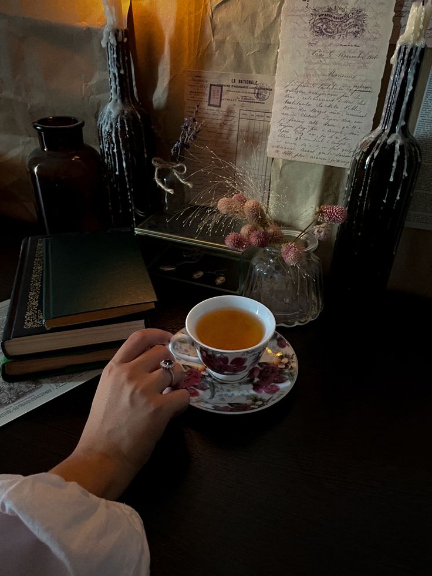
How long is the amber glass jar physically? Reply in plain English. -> 5.7 inches, roughly.
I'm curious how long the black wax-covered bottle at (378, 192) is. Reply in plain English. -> Maybe 11.2 inches.
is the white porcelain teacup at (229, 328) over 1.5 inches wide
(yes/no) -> Yes
